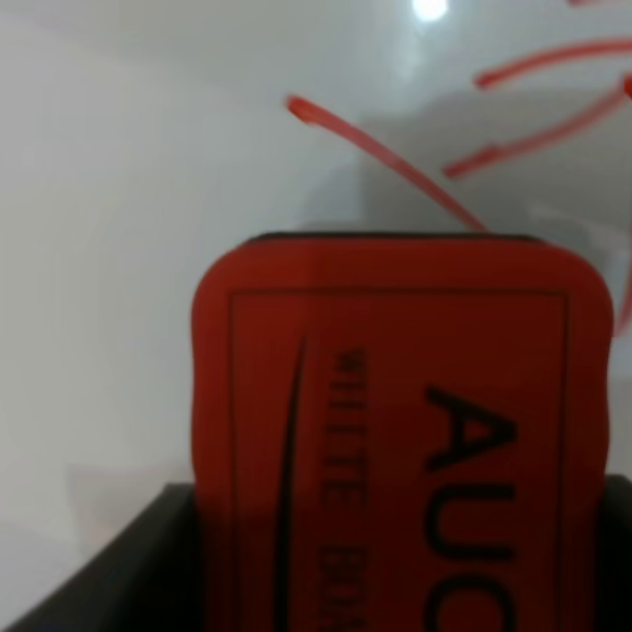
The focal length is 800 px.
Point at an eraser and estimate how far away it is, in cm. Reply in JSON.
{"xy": [398, 433], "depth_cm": 11.8}
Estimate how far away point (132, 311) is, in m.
0.181
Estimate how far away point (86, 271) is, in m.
0.180
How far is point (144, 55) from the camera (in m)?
0.164
